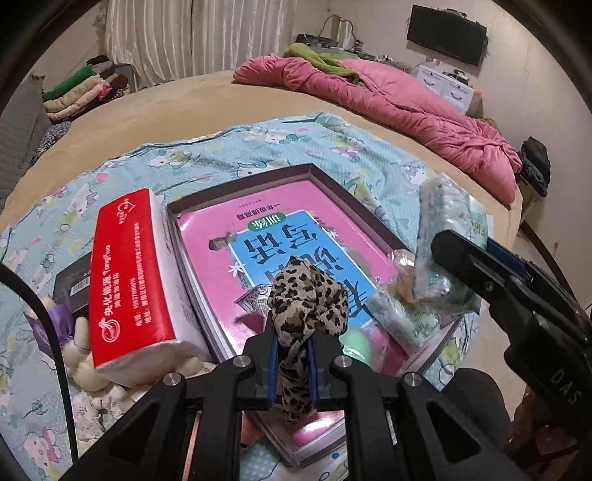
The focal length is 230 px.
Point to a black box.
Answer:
(72, 281)

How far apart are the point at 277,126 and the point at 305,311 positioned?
1.741 ft

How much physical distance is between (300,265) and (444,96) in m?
2.109

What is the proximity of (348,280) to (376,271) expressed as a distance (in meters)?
0.040

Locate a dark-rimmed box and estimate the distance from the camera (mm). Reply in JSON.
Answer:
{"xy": [259, 176], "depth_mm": 304}

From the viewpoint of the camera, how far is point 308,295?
114 millimetres

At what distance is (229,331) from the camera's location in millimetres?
195

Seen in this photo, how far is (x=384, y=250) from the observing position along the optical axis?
27.3 centimetres

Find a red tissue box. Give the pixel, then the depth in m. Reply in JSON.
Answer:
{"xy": [130, 266], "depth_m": 0.136}

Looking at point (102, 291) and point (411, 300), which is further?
point (411, 300)

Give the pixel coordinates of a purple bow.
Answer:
[70, 333]

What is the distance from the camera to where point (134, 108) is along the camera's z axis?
645 millimetres

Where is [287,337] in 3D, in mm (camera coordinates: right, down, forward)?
(-3, 34, 95)

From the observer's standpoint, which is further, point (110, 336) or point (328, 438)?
point (328, 438)

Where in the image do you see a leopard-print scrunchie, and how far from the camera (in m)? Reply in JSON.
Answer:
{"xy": [305, 303], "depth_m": 0.101}

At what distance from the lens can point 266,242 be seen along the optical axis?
0.861 ft

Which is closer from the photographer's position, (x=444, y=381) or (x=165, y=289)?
(x=165, y=289)

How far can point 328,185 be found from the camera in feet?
1.052

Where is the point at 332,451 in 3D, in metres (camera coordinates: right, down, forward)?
(0.033, 0.161, 0.137)

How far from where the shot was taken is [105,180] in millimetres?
329

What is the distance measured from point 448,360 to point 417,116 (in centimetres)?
67.7

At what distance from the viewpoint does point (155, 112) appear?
1.898 ft
